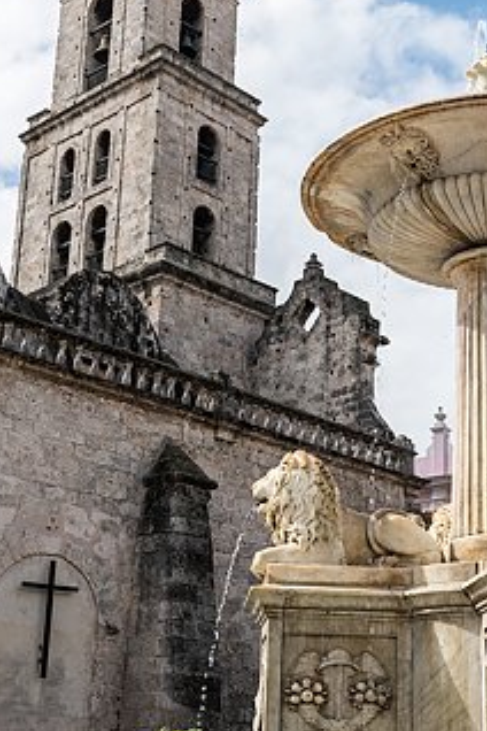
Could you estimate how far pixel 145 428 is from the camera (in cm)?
1709

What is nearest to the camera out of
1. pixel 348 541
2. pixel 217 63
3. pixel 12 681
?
pixel 348 541

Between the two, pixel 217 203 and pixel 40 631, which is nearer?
pixel 40 631

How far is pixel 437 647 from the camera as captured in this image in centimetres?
516

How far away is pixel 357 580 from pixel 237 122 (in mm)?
25917

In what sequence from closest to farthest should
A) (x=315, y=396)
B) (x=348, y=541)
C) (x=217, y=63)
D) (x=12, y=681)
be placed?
(x=348, y=541) < (x=12, y=681) < (x=315, y=396) < (x=217, y=63)

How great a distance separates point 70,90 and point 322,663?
91.0ft

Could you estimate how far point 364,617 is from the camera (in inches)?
208

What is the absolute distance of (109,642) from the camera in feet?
52.1

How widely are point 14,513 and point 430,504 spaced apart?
20.5 m

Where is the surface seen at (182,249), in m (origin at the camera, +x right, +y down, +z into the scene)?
(-1.41, -2.71, 26.96)

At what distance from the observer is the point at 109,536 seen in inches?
639

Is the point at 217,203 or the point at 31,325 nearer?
the point at 31,325

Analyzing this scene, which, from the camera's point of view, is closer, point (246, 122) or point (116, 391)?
point (116, 391)

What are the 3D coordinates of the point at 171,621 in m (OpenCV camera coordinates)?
(-0.99, 3.54, 15.78)

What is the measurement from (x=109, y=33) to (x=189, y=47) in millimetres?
2225

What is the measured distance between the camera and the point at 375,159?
623cm

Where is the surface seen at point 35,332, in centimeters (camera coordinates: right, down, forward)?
(-283, -45, 1588)

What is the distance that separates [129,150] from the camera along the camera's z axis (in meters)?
28.4

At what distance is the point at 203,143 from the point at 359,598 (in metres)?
25.2

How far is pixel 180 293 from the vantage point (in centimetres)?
2652

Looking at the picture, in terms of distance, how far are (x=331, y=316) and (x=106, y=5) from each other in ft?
36.8

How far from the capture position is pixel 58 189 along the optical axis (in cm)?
3049
